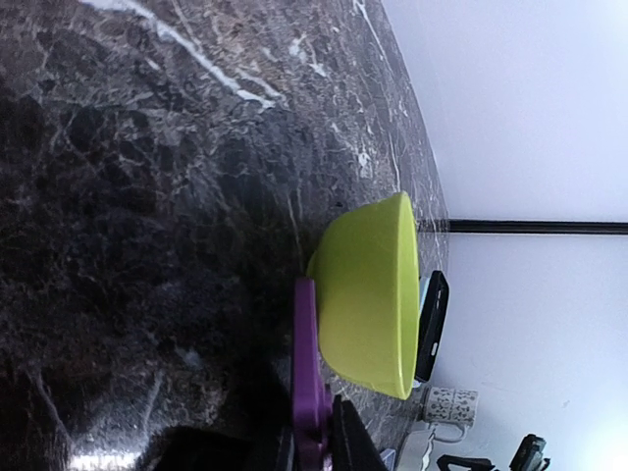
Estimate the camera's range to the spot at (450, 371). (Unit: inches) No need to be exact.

33 inches.

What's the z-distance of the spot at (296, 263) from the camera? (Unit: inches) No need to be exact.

7 inches.

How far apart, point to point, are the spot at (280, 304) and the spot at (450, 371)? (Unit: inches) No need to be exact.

34 inches.

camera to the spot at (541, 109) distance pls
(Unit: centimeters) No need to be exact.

46 centimeters.

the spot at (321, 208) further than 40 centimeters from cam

No.

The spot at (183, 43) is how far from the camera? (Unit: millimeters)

106 millimeters.

